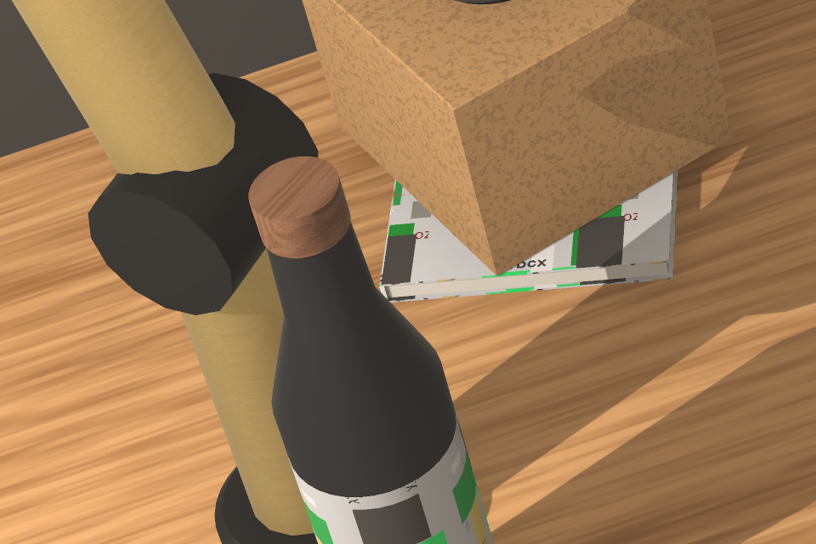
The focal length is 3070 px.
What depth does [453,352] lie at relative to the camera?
1251 millimetres

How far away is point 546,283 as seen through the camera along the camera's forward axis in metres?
1.266

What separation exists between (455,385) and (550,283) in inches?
2.52

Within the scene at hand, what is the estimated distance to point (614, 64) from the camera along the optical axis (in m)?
1.233

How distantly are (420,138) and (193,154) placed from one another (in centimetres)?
24.2

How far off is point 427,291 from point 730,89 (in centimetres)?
16.7

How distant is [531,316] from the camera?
4.121 feet

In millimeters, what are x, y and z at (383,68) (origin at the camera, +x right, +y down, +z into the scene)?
(-10, -83, 1251)

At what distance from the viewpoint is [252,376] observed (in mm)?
1090

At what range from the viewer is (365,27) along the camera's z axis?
1.248 metres

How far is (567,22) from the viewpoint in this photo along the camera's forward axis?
4.012ft

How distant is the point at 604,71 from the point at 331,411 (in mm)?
266

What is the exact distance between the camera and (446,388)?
104.9cm

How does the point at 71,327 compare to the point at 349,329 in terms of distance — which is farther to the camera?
the point at 71,327

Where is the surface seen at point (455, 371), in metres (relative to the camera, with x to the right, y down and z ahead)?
(0.019, 0.040, 1.242)

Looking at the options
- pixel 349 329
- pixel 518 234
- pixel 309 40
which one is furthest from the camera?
pixel 309 40

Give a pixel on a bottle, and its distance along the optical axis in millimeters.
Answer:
(357, 381), 1018 millimeters

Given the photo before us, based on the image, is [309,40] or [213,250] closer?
[213,250]
